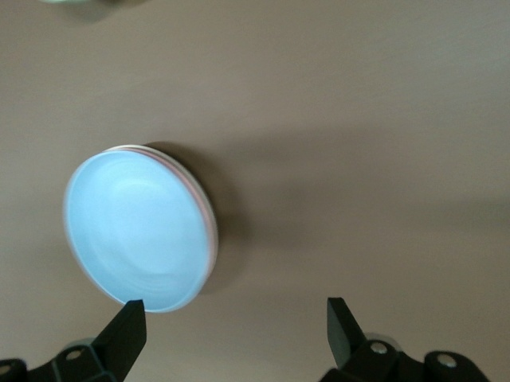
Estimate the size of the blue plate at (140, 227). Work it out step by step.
Actual size: about 19.4 cm
Edge pixels: (101, 153), (182, 305)
Size in pixels = sqrt((182 - 101)^2 + (305 - 153)^2) = 172 px
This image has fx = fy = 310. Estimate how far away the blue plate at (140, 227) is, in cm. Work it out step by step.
Distance from the camera = focal length * actual size / size in pixels = 310 * 19.4 / 172 = 35.0 cm
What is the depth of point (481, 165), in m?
0.26
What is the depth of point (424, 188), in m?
0.28
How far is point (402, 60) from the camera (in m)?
0.26
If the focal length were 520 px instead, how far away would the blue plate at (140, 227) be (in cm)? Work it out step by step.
Distance from the camera = focal length * actual size / size in pixels = 520 * 19.4 / 172 = 58.7 cm
